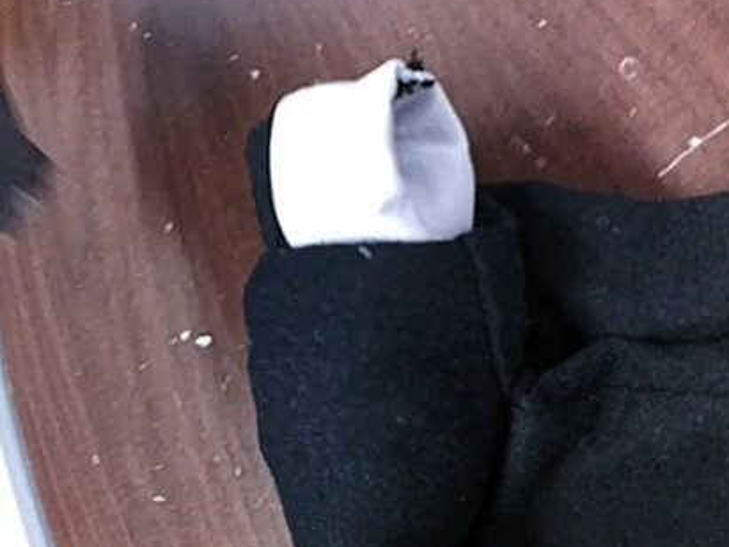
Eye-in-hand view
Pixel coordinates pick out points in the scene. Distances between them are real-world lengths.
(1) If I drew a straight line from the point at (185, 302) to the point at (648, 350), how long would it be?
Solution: 11.0 centimetres
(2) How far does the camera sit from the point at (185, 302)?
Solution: 14.8 centimetres
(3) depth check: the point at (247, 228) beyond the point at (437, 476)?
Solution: yes
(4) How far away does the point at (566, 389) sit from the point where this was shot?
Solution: 8.2 centimetres
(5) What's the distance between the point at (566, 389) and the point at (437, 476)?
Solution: 2.4 centimetres
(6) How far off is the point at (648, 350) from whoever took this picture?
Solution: 7.8 centimetres
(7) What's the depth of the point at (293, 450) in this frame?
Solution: 7.4 centimetres
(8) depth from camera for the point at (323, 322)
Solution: 7.1 centimetres
